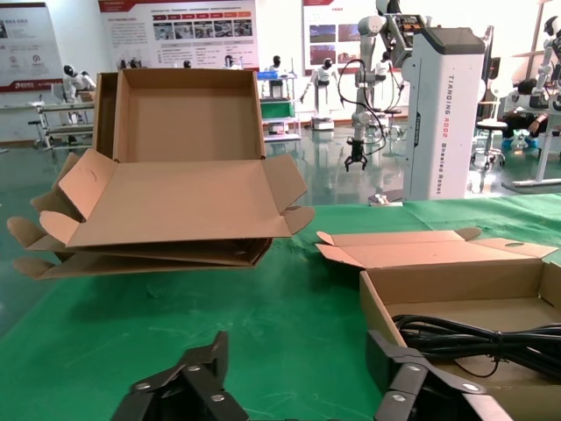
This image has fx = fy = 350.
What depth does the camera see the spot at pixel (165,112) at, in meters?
0.667 m
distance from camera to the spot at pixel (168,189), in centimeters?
50.5 cm
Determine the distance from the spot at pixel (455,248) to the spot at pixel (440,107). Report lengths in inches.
56.7 in
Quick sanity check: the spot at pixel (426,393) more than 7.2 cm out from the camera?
yes
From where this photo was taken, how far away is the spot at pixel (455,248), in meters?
0.484 m
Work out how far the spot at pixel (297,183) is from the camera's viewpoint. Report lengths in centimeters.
47.7 cm
